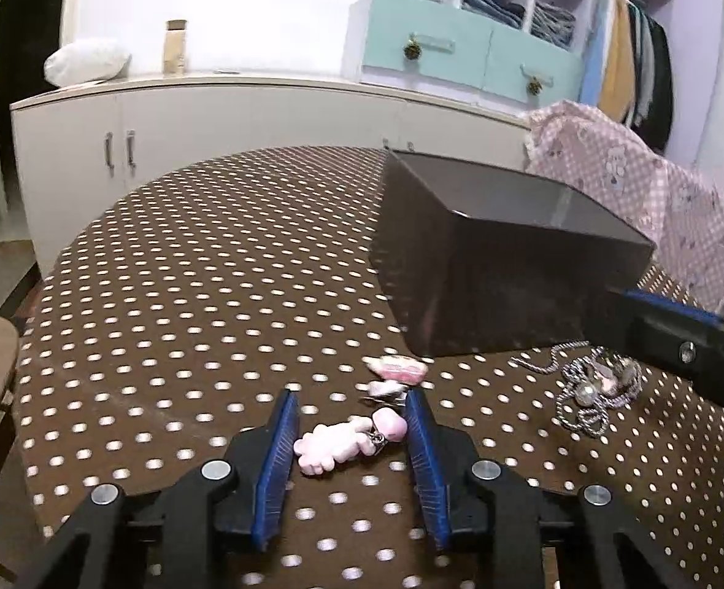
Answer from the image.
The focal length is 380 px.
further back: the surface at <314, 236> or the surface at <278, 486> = The surface at <314, 236>
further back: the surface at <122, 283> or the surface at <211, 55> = The surface at <211, 55>
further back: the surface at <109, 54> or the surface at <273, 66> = The surface at <273, 66>
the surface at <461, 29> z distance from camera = 87.1 centimeters
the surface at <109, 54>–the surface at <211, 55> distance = 38.0 centimeters
